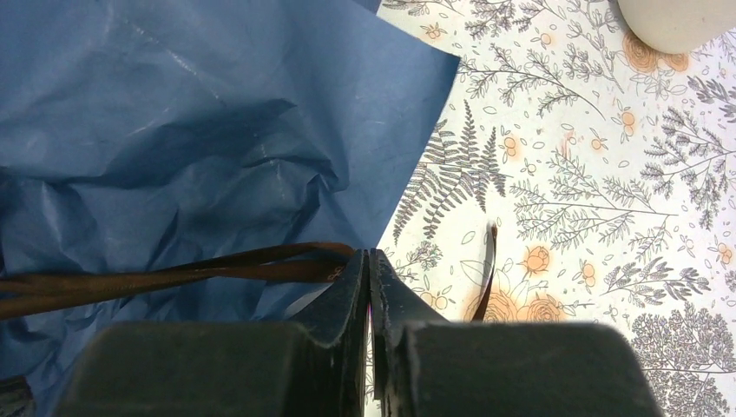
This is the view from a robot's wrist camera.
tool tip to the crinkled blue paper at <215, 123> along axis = 0.025 m
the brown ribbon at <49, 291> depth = 0.129 m
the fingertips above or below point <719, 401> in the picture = above
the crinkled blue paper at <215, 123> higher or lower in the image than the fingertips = higher
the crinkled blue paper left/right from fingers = 0.053 m left
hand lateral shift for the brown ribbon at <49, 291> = 0.111 m left
